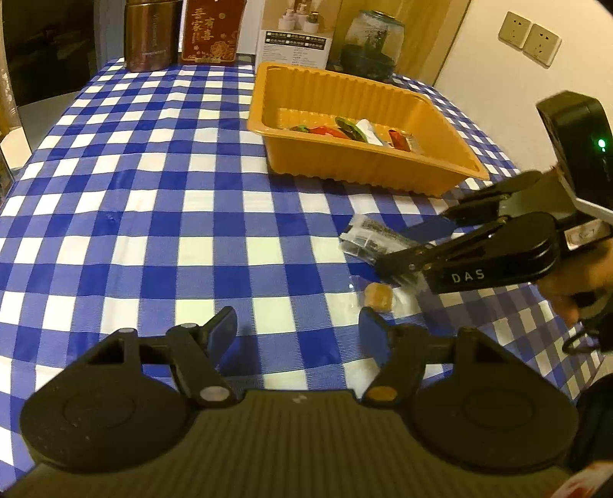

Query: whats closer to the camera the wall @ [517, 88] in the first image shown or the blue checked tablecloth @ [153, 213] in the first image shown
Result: the blue checked tablecloth
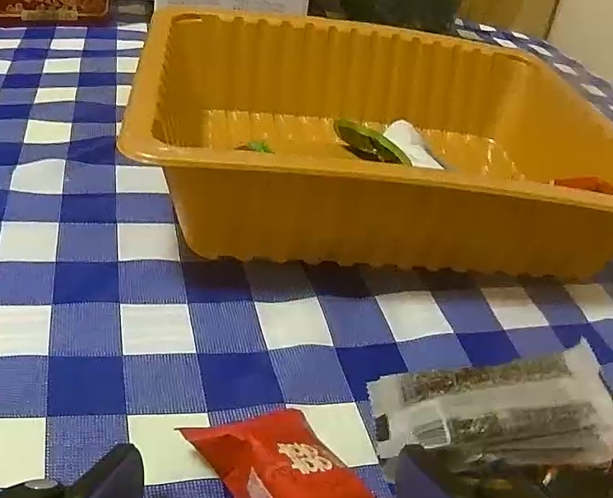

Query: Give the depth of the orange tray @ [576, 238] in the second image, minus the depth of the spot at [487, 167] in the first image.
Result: -16.0 centimetres
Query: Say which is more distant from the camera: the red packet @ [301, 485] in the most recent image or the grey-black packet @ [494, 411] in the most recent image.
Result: the grey-black packet
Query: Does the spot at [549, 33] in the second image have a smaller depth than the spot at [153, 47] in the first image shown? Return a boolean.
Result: false
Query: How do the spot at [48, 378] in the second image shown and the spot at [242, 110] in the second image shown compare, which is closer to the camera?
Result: the spot at [48, 378] in the second image shown
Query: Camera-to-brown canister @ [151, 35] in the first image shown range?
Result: 35.4 centimetres
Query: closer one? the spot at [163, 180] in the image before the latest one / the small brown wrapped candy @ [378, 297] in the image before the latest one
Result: the small brown wrapped candy @ [378, 297] in the image before the latest one
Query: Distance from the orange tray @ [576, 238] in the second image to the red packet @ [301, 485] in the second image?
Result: 19.3 centimetres
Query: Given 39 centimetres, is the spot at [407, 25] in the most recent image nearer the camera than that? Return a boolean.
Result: false
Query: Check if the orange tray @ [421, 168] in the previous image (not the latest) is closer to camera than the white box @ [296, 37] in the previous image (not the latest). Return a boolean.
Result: true
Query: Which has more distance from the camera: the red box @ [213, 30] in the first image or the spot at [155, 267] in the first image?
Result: the red box @ [213, 30] in the first image
